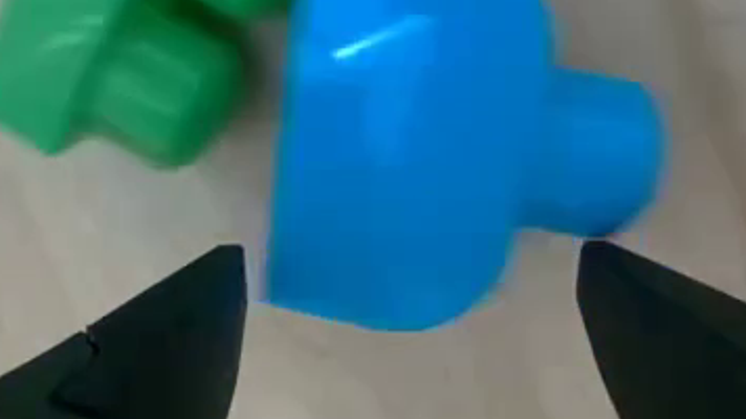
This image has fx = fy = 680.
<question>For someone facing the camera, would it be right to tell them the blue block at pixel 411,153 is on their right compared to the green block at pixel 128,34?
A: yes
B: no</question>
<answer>B</answer>
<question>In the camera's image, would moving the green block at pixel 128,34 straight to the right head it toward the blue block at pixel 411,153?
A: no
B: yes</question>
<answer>B</answer>
